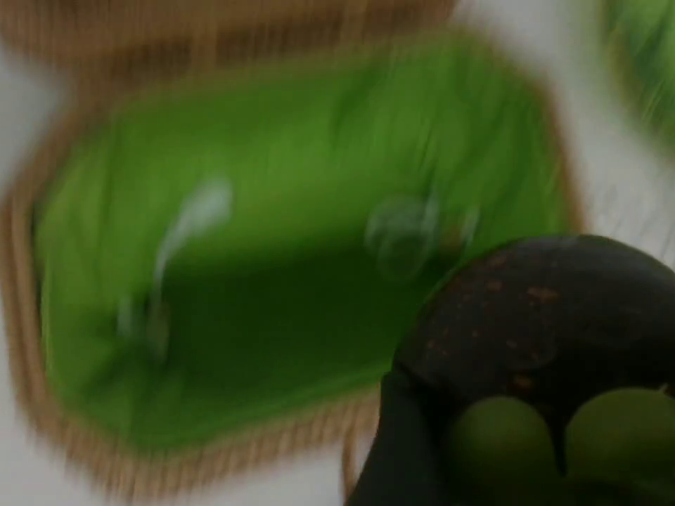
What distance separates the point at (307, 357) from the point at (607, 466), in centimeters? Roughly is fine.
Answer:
26 cm
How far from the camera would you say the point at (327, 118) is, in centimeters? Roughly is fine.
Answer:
34 cm
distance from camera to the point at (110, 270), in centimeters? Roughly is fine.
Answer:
30 cm
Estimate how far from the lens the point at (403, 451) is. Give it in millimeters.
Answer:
86 mm
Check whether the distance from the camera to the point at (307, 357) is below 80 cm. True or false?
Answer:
True
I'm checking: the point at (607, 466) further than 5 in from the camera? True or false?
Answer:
False
